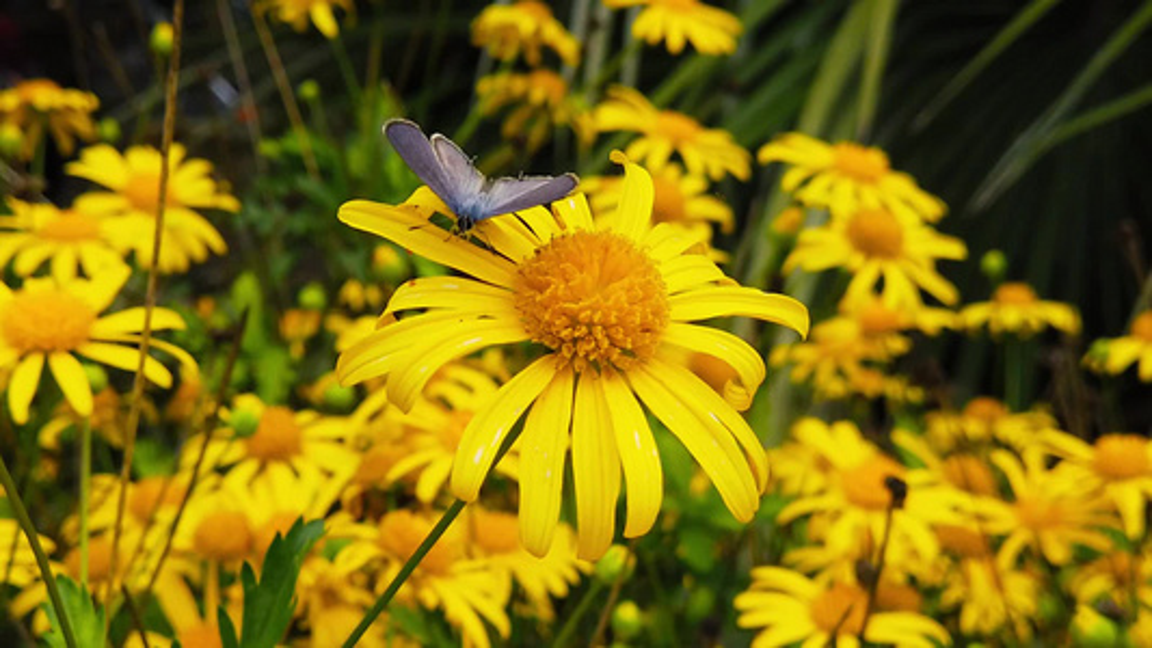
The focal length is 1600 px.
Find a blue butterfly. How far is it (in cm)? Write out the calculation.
Position in the image: (470, 180)
Edges: (385, 135), (558, 199)
Apparent size = sqrt((558 - 385)**2 + (199 - 135)**2) = 184 px
Real size ~ 2.3 cm
Distance from the camera = focal length * real size / apparent size = 1600 * 2.3 / 184 = 20.0 cm
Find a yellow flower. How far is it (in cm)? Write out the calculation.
Position in the image: (584, 357)
Edges: (342, 219), (761, 448)
Apparent size = sqrt((761 - 342)**2 + (448 - 219)**2) = 477 px
Real size ~ 6.1 cm
Distance from the camera = focal length * real size / apparent size = 1600 * 6.1 / 477 = 20.5 cm
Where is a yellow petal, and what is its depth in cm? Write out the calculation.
Position in the image: (545, 463)
Edges: (532, 554), (560, 372)
Apparent size = sqrt((560 - 532)**2 + (554 - 372)**2) = 184 px
Real size ~ 2.2 cm
Distance from the camera = focal length * real size / apparent size = 1600 * 2.2 / 184 = 19.1 cm
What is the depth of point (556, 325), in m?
0.20
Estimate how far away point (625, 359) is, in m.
0.21
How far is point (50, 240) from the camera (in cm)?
29.9
